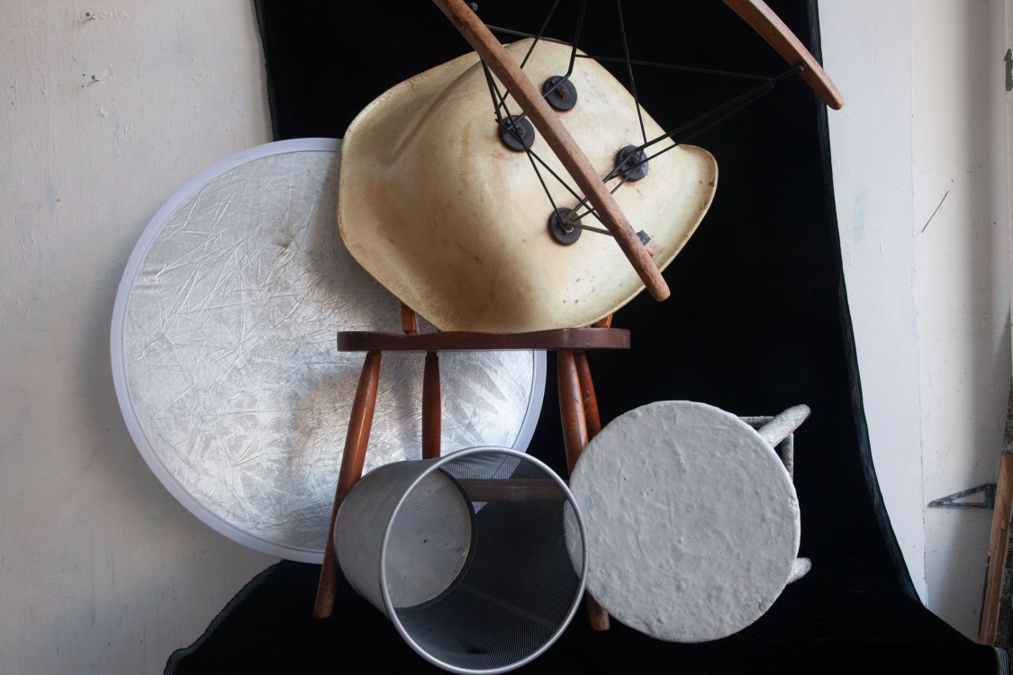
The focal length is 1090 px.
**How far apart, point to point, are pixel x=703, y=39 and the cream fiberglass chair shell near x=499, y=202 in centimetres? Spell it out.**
Sixty centimetres.

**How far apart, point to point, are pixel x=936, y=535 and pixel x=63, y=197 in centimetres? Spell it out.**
One hundred seventy-nine centimetres.

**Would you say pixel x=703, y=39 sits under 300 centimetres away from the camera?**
Yes.

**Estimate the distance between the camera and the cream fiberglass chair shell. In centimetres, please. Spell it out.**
One hundred seventy centimetres.

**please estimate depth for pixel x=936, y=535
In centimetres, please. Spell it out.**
Two hundred ten centimetres.

